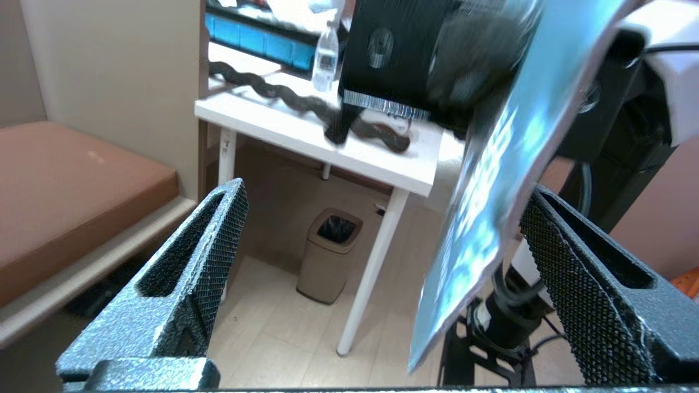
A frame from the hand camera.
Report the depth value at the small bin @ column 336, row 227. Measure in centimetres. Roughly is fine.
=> 132 centimetres
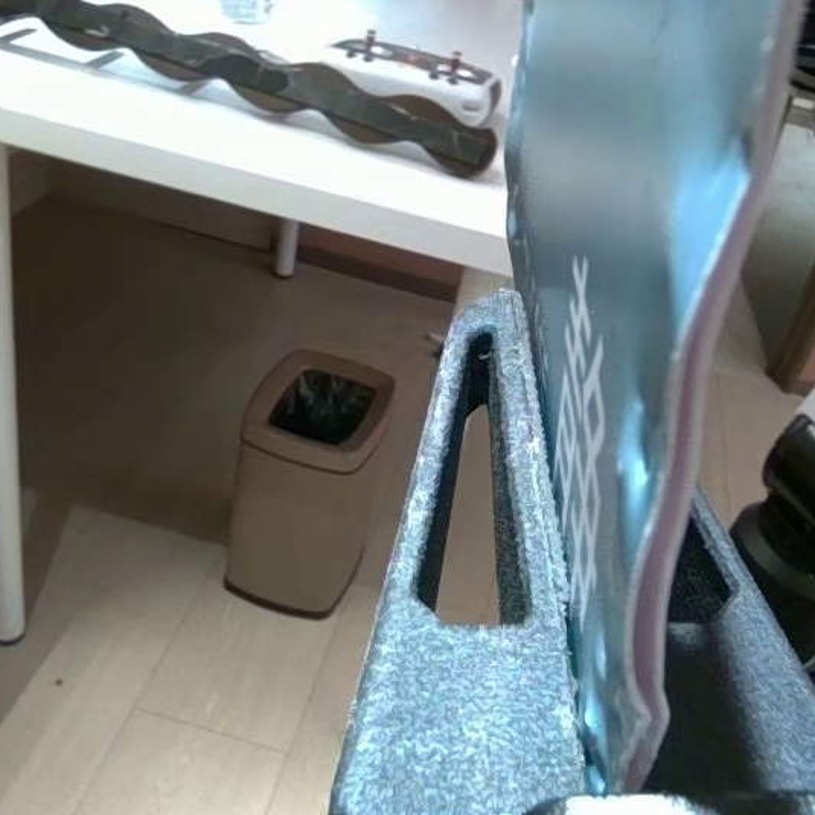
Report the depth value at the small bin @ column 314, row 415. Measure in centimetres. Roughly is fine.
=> 132 centimetres
